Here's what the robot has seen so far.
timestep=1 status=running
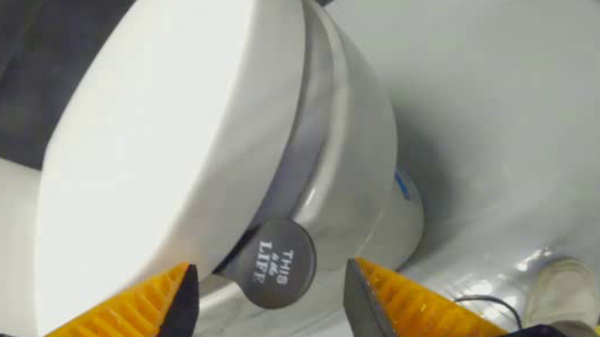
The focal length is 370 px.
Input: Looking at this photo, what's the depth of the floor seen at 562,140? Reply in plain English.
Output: Maybe 399 mm.
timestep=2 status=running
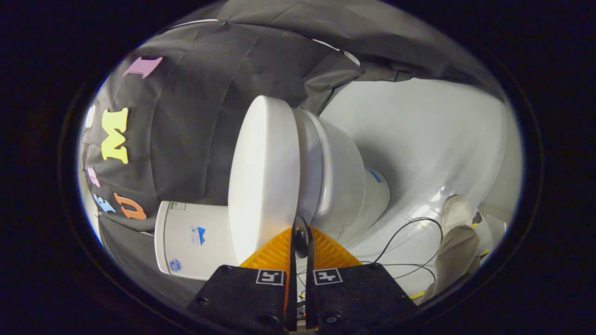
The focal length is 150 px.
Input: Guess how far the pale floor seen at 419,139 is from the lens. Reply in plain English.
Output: 342 mm from the camera.
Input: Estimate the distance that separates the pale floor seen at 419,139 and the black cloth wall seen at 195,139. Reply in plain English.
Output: I get 1052 mm.
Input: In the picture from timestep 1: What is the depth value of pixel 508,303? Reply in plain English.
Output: Pixel 508,303 sits about 372 mm away.
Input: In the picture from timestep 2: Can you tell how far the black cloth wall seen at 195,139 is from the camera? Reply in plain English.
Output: Around 702 mm.
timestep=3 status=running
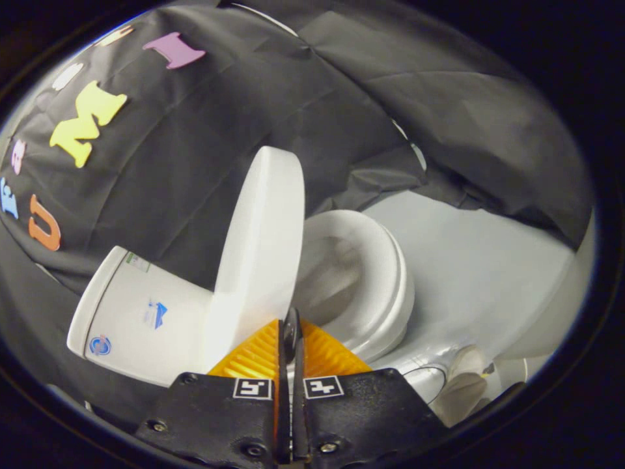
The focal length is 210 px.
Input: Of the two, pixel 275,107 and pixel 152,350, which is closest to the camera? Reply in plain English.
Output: That's pixel 152,350.
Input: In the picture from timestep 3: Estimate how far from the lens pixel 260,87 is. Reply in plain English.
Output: Maybe 585 mm.
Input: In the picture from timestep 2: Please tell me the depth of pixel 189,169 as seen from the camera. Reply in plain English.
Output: Roughly 779 mm.
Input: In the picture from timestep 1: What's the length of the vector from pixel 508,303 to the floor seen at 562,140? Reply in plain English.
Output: Just about 246 mm.
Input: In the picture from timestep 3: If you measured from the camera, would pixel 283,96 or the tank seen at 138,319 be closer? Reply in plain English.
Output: The tank seen at 138,319, I think.
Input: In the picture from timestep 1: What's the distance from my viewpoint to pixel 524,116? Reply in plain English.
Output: 443 mm from the camera.
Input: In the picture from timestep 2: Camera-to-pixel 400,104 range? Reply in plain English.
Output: 401 mm, roughly.
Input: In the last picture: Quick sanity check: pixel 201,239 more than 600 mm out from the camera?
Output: Yes
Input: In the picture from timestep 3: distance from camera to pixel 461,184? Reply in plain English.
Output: Around 597 mm.
